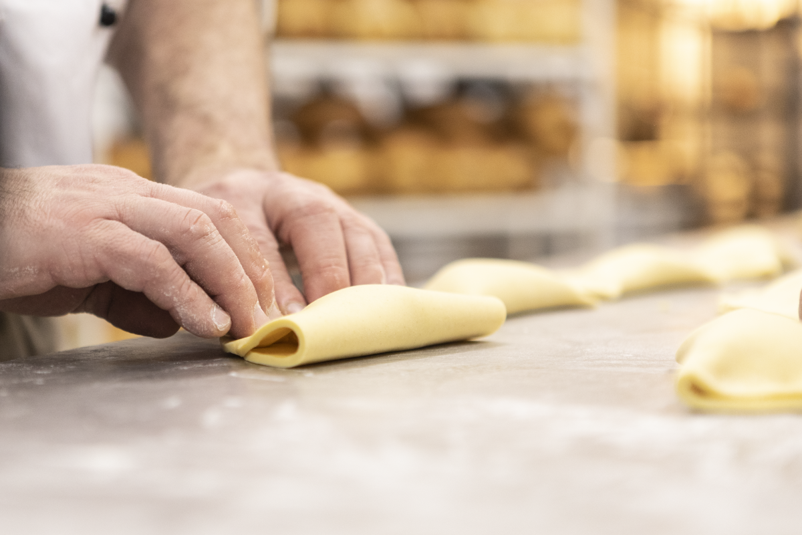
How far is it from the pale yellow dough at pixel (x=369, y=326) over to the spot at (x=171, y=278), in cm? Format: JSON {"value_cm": 8.8}
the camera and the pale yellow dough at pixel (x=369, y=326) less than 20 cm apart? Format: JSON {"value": false}
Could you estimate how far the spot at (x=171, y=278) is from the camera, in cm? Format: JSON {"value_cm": 49.0}
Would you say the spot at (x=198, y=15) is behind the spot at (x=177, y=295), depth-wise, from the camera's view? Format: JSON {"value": true}
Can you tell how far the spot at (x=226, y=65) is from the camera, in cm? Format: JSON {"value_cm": 71.4}
